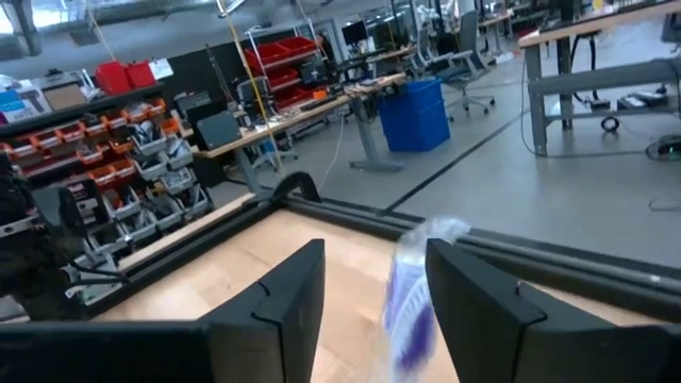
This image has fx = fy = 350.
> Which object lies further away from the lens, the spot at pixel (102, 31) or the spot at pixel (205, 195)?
the spot at pixel (102, 31)
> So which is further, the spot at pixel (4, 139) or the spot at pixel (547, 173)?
the spot at pixel (547, 173)
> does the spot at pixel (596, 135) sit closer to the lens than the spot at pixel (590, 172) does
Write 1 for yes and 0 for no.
0
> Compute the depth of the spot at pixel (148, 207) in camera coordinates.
2.00 metres
